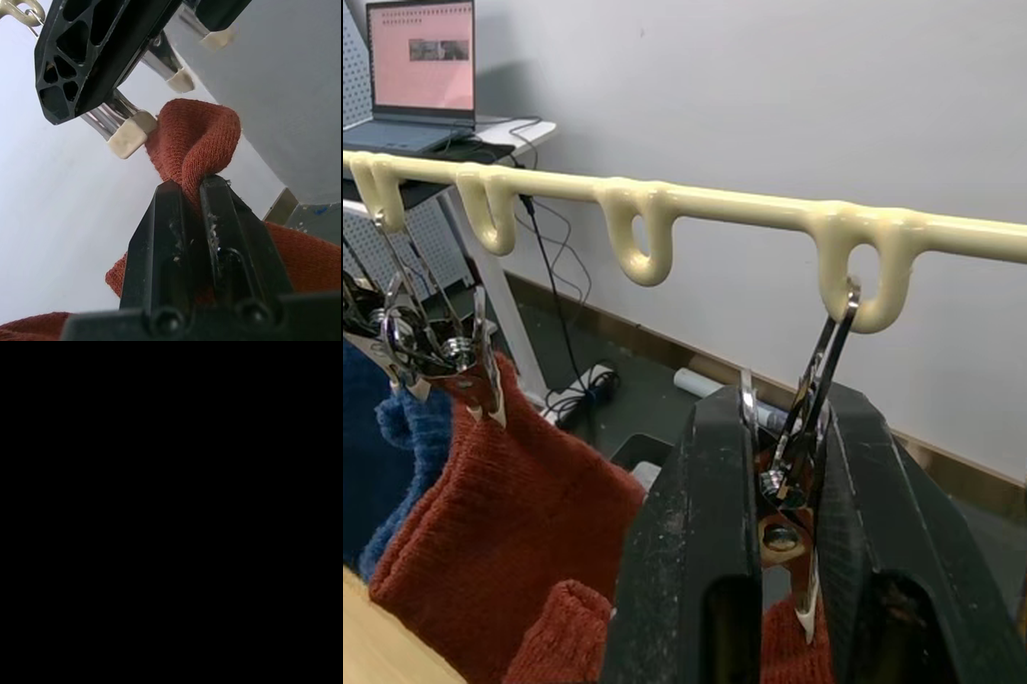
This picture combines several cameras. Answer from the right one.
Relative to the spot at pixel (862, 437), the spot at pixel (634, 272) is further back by 1.4 in.
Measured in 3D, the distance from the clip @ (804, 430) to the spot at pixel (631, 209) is 2.0 in.
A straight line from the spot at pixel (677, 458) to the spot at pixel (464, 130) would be 41.7 in long.
